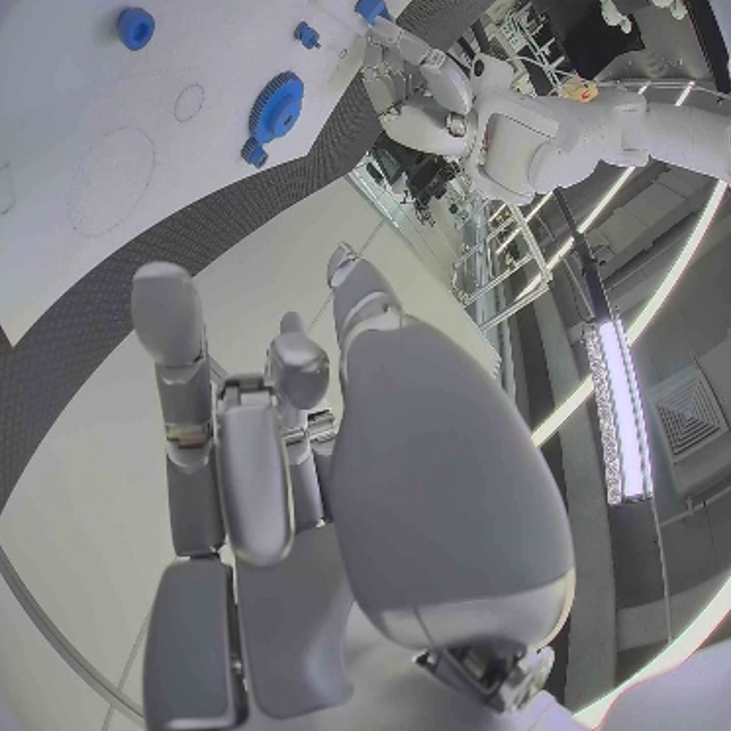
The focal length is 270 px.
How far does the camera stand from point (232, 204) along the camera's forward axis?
0.879ft

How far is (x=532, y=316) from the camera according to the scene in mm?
2815

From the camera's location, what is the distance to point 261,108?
167 millimetres

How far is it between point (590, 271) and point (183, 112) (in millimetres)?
860

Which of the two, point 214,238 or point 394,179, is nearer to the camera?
point 214,238

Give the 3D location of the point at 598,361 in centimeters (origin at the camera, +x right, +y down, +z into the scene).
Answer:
(59.8, -0.6, 52.0)

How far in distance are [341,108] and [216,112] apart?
233 mm

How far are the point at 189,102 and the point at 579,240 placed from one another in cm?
86.1

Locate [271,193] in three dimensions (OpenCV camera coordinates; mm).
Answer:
(-136, -199, 337)

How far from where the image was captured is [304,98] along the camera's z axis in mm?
216

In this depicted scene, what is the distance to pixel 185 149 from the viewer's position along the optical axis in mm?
142

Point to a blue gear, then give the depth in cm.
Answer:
(271, 98), 16.5 cm

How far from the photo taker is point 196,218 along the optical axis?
0.736 feet

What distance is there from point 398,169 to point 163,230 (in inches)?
69.08

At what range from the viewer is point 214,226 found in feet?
0.874

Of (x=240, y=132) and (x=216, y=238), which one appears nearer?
(x=240, y=132)

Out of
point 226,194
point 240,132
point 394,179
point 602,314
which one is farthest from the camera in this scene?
point 394,179

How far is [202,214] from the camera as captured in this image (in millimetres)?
228
